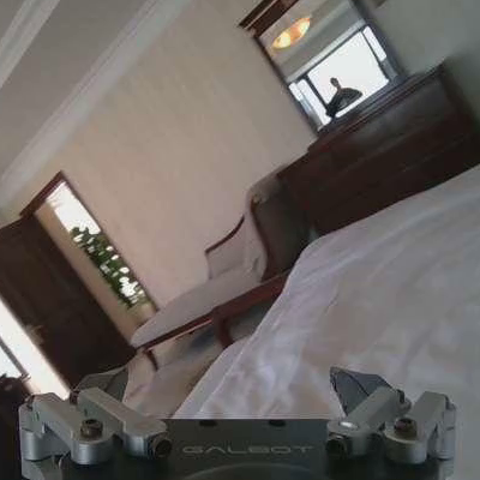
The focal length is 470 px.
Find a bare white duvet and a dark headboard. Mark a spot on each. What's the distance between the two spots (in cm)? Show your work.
Bare white duvet: at (460, 292), depth ≈ 73.2 cm
Dark headboard: at (414, 136), depth ≈ 269.8 cm
Gap in the image plane ≈ 113.9 cm
Depth gap = 269.8 − 73.2 = 196.6 cm
Straight-line distance = √(gap in the image plane² + depth gap²) = √(113.9² + 196.6²) = 227.2 cm
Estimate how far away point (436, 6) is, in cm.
277.3
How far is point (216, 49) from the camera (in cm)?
348.1
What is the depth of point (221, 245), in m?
4.06
